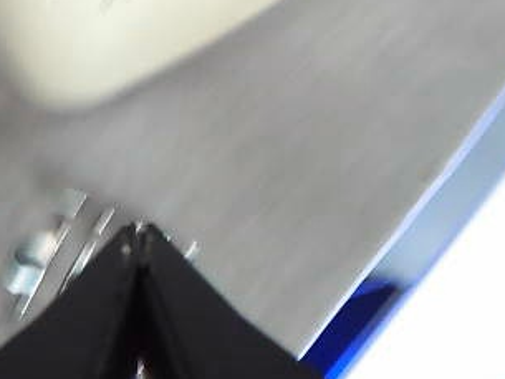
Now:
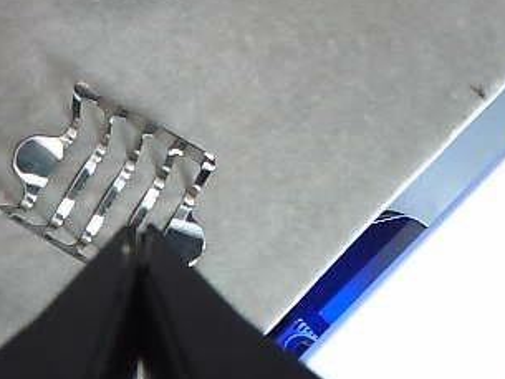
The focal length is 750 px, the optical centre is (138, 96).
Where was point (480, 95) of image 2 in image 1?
[434, 172]
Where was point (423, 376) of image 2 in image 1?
out of view
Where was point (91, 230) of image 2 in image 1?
hidden
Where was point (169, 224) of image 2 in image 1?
hidden
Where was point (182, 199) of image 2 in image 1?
hidden
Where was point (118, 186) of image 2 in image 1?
hidden
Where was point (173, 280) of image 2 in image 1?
on the gripper
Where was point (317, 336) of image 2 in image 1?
out of view
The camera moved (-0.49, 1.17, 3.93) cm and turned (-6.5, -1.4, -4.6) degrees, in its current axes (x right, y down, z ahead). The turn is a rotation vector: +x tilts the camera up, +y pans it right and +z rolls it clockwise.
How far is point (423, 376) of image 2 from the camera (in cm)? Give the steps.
In image 1: out of view, so can't triangulate
Depth by eye ≈ 40.0 cm
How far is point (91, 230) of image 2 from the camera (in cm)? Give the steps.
In image 1: hidden, so can't triangulate
Depth by eye ≈ 40.9 cm
